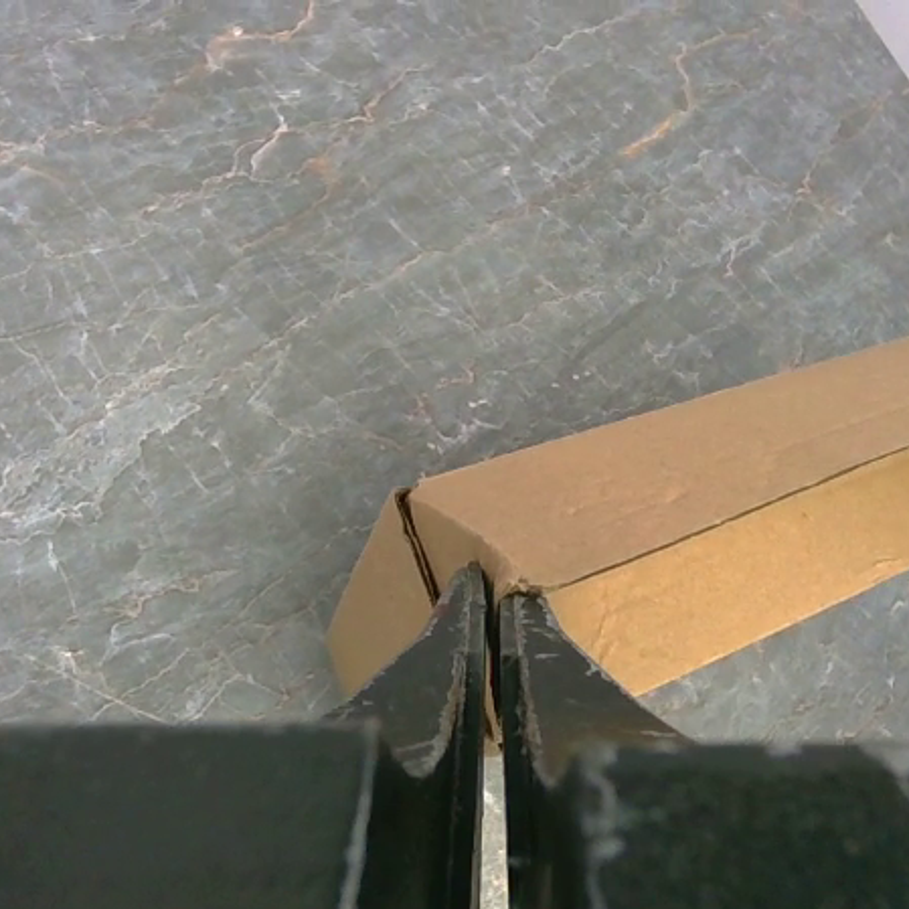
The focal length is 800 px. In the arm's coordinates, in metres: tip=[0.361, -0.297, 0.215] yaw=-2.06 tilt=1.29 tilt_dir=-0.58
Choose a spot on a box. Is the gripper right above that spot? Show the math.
Box: at (681, 531)
Going straight down, the gripper lands at: (358, 721)
Gap right in the picture ≈ 0.039 m
Gap up in the picture ≈ 0.015 m
Picture right, in the arm's axes = (cos(yaw), sin(yaw)) = (cos(-2.06), sin(-2.06)) = (-0.470, -0.883)
Picture up, in the arm's axes = (-sin(yaw), cos(yaw)) = (0.883, -0.470)
Move = gap right × picture right + gap up × picture up = 0.039 × (-0.470, -0.883) + 0.015 × (0.883, -0.470) = (-0.005, -0.041) m
Target = tip + move = (0.361, -0.297) + (-0.005, -0.041) = (0.356, -0.338) m
Length of the move = √((-0.005)² + (-0.041)²) = 0.041 m
Lined up (within 0.02 m)? 0.041 ≥ 0.02, so no
